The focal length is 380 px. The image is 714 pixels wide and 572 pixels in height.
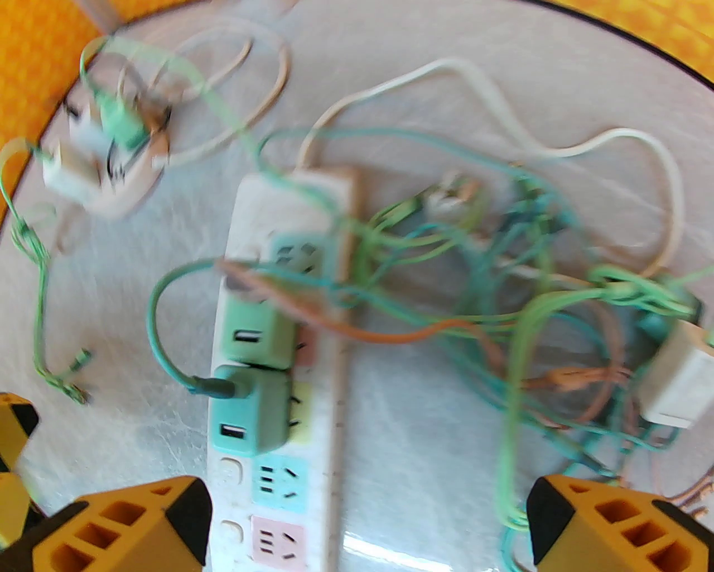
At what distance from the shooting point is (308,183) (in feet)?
0.752

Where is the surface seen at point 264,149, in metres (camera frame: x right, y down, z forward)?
(-0.075, -0.123, 0.272)

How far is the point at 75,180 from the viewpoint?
0.760 feet

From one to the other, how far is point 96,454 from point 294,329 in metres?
0.233

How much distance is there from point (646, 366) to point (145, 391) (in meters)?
0.351

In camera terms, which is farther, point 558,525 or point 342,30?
point 342,30

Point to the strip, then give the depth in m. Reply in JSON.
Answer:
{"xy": [334, 401], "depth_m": 0.196}

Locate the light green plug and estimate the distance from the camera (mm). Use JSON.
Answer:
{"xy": [255, 333], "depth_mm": 172}

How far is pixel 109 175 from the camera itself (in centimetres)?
26.3

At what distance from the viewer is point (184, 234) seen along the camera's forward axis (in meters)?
0.266

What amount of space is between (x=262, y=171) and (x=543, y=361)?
9.41 inches

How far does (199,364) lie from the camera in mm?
241

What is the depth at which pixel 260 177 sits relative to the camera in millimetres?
233

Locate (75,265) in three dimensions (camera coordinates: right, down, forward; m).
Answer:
(-0.283, -0.040, 0.285)

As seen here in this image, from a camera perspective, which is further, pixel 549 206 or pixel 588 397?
pixel 549 206

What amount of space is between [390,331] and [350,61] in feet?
0.800

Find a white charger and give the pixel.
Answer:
(677, 380)

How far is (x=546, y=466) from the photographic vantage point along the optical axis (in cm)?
19.1

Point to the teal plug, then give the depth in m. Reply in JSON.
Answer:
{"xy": [251, 411], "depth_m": 0.156}

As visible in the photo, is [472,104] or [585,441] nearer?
[585,441]

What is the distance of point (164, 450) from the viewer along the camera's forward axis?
0.231 meters
